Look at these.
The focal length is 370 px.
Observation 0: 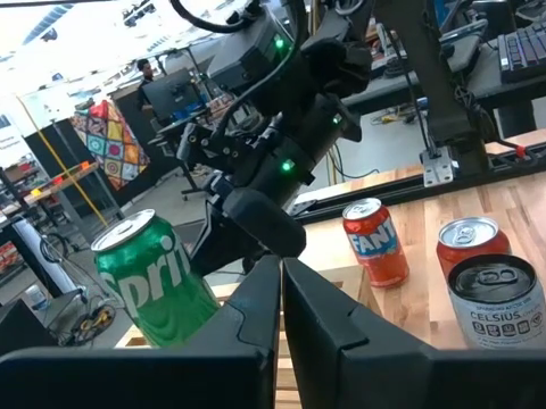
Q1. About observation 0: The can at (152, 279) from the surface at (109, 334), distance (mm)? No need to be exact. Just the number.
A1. 2638

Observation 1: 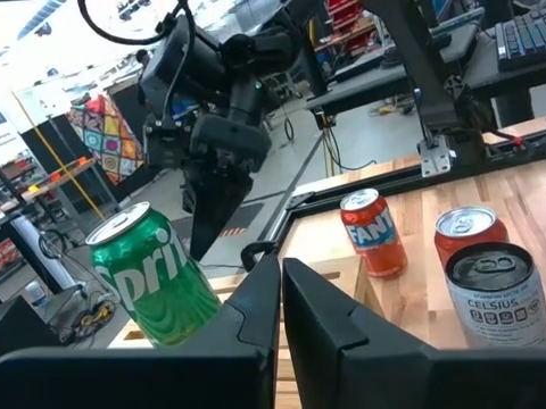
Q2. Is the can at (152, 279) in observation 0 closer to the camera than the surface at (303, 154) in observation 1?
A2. Yes.

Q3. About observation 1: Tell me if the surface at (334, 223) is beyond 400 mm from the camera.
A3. Yes.

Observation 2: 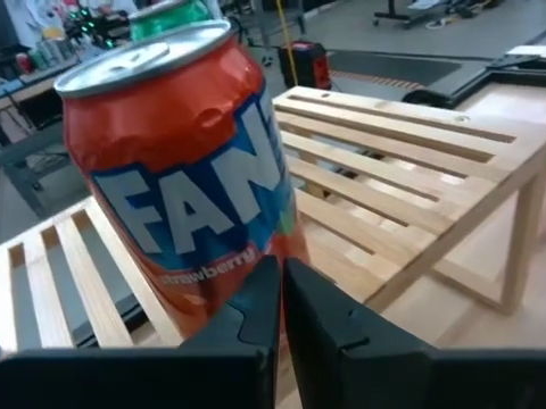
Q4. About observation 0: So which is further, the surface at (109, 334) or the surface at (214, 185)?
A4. surface at (109, 334)

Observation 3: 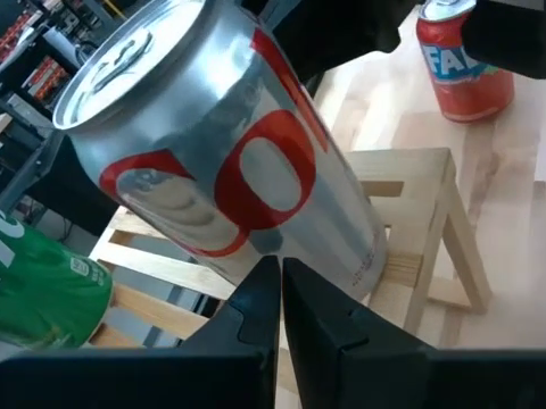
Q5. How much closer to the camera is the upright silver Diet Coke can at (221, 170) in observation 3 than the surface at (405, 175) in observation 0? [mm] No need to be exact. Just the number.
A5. 732

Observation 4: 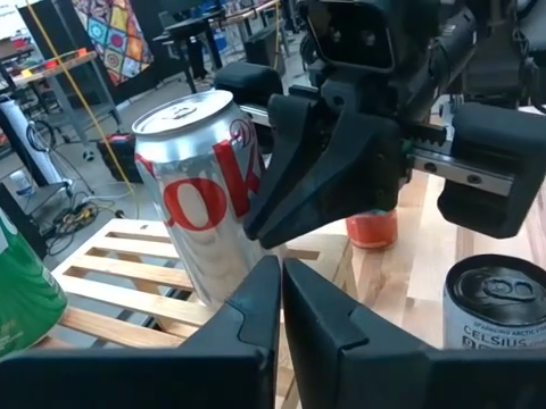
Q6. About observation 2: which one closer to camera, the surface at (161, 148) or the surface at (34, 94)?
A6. surface at (161, 148)

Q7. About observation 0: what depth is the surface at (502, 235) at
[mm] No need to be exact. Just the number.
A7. 369

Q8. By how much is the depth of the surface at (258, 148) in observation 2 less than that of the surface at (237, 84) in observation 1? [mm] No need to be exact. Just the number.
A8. 277

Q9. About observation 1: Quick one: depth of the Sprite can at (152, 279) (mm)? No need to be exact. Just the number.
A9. 146

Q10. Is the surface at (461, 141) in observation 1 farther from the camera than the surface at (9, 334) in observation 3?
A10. Yes.

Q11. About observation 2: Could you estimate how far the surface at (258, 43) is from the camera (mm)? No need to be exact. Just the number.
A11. 4211

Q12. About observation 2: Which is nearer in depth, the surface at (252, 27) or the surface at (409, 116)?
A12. surface at (409, 116)

